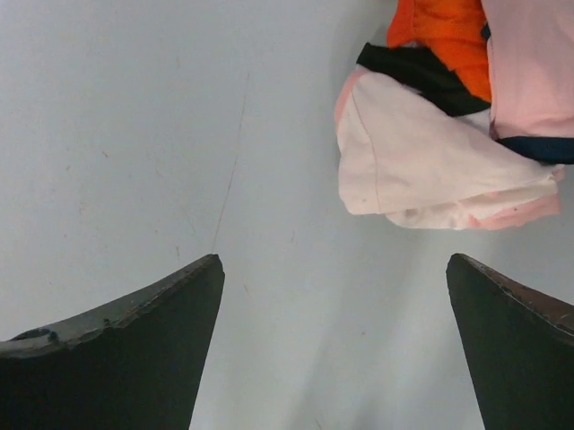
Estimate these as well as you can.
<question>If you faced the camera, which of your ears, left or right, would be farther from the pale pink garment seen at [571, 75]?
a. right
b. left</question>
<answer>a. right</answer>
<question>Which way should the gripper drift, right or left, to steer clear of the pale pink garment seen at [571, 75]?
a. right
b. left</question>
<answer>b. left</answer>
